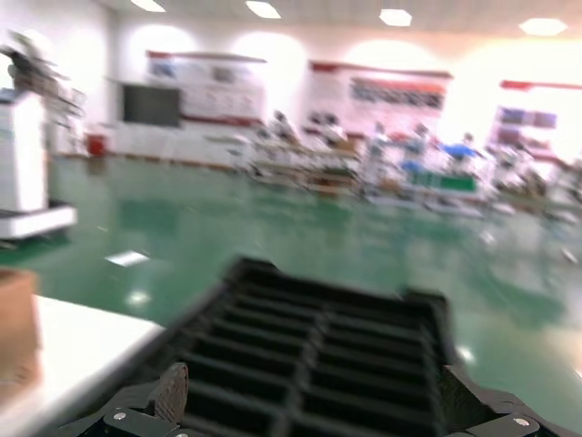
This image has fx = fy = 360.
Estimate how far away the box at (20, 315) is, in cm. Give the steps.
Physical span ~ 16.2 cm
Endpoints: (20, 270), (20, 393)
Span in the image = 393 - 270 = 123 px
Depth = focal length * physical span / span in the image = 360 * 16.2 / 123 = 47.4 cm
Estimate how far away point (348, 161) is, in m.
6.261
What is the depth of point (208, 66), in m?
6.702
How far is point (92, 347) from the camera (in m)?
0.579
